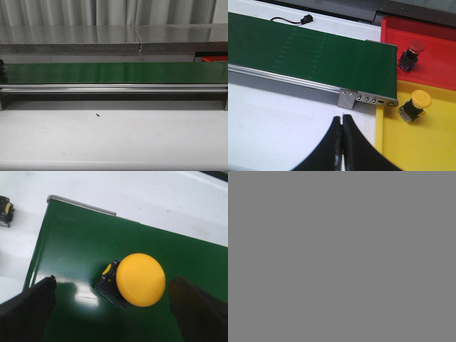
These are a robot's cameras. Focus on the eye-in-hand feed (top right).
[request] up or down, tool frame, gripper line to the yellow tray seen at (x=417, y=142), how far
In metres, please. Roughly is fine. Return JSON. Positive means down.
[reply] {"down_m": 0.17}
[request] How far ahead of the fingertips, along the approach axis, is the red button seen at (x=411, y=53), in metres? Roughly is fine. Return JSON.
[reply] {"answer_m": 0.32}
[request] How far must you still advance to be level with the yellow tray seen at (x=417, y=142), in metres? Roughly is fine. Return JSON.
[reply] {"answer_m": 0.19}
[request] By how much, and which way, is the red button seen at (x=411, y=53) off to the side of the gripper, in metres? Roughly is fine. Return JSON. Count right as positive.
[reply] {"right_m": 0.16}
[request] Check: the yellow tray seen at (x=417, y=142) lies to the left of the end effector? Return JSON.
[reply] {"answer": false}
